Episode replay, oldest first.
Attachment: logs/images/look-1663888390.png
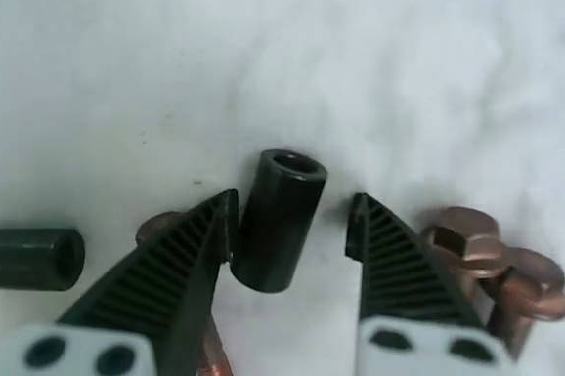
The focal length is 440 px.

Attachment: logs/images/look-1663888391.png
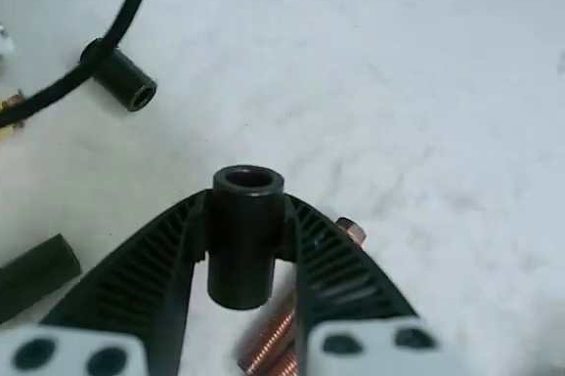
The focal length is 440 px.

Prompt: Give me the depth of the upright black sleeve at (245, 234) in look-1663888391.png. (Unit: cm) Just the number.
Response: 12.4

